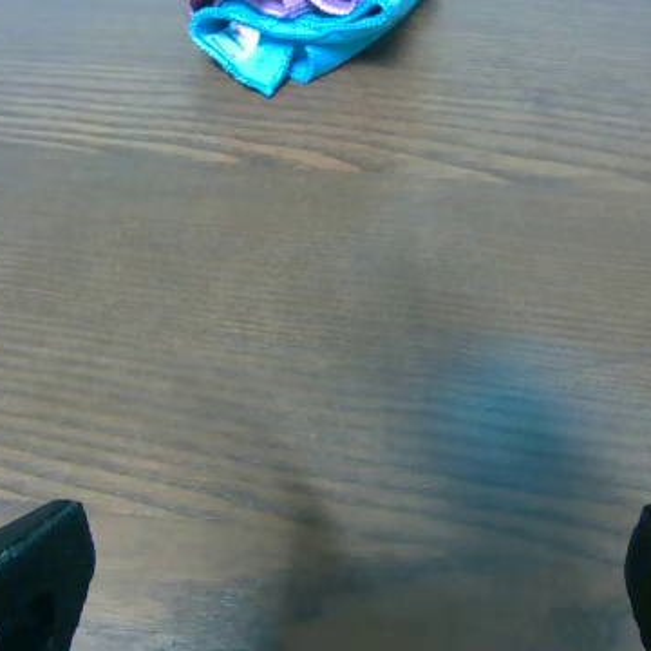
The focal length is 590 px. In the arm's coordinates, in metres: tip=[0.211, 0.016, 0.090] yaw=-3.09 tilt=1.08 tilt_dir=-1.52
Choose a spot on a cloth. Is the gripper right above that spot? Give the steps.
Cloth: at (264, 47)
Spot straight below the gripper: (349, 634)
Gap right in the image: about -0.049 m
Gap up in the image: about 0.289 m
Image right, in the arm's axes = (cos(yaw), sin(yaw)) = (cos(-3.09), sin(-3.09)) = (-0.999, -0.052)
Image up, in the arm's axes = (-sin(yaw), cos(yaw)) = (0.052, -0.999)
Move = gap right * image right + gap up * image up = -0.049 * (-0.999, -0.052) + 0.289 * (0.052, -0.999) = (0.064, -0.286) m
New position = tip + move = (0.211, 0.016) + (0.064, -0.286) = (0.275, -0.270) m
Length of the move = sqrt(0.064^2 + (-0.286)^2) = 0.293 m
Lined up (within 0.02 m)? 0.293 >= 0.02, so no
